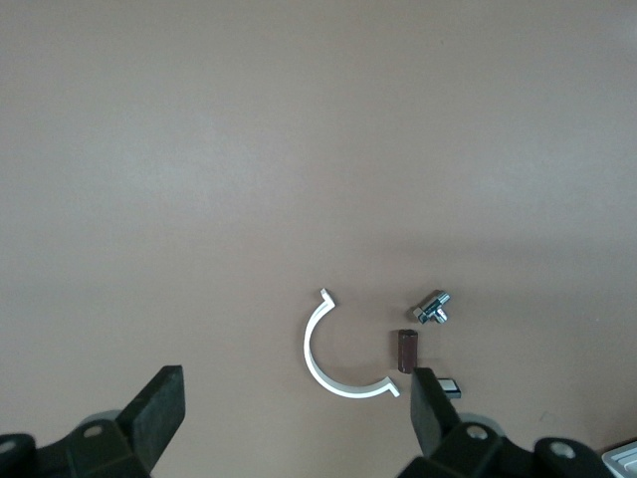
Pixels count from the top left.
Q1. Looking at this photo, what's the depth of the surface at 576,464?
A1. About 3.6 inches.

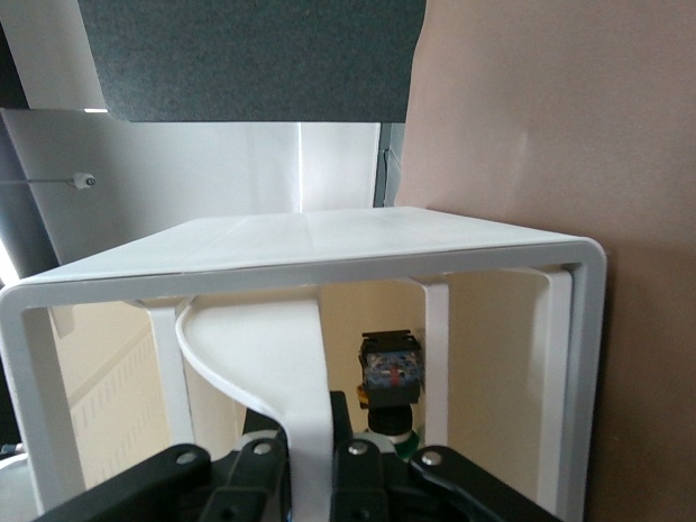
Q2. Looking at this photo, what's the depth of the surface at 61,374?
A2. About 8.5 inches.

